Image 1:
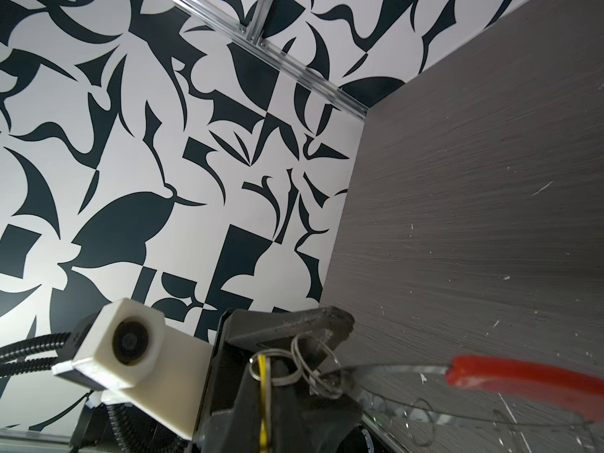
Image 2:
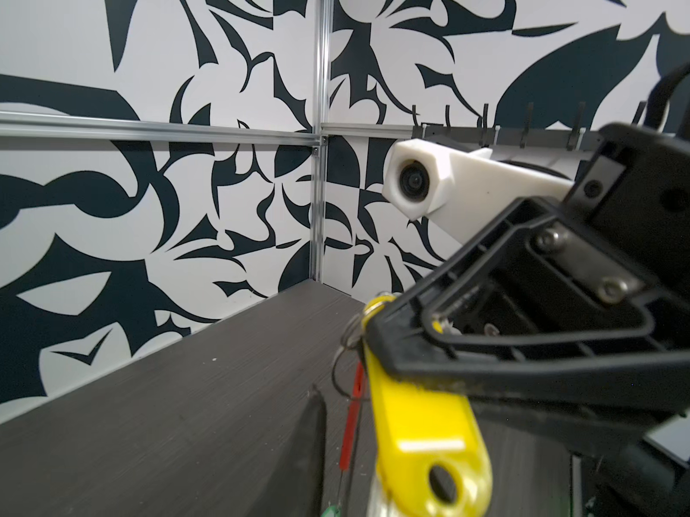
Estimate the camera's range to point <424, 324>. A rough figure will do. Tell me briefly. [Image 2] Somewhere near 7 cm.
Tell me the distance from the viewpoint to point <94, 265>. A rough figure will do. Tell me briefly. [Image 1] Estimated at 52 cm.
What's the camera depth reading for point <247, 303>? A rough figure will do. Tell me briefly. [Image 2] About 82 cm.
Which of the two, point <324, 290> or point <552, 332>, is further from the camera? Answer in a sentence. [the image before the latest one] Point <324, 290> lies farther out.
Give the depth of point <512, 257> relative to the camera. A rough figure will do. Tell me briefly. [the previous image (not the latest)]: Estimated at 38 cm.
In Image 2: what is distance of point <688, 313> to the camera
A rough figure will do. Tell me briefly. Estimated at 7 cm.
